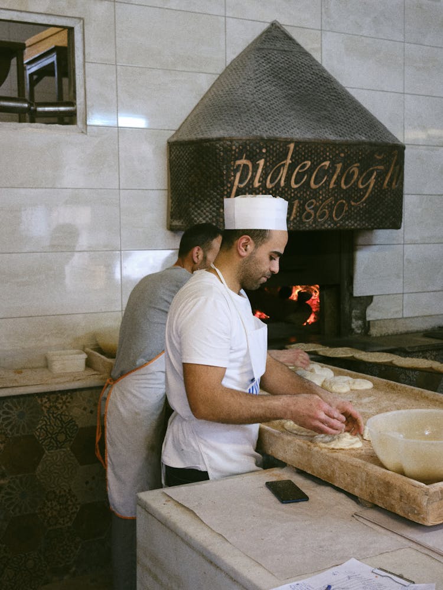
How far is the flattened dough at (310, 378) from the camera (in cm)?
285.0
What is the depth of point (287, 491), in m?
1.743
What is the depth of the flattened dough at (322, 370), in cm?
294.7
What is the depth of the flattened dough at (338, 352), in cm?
386.7
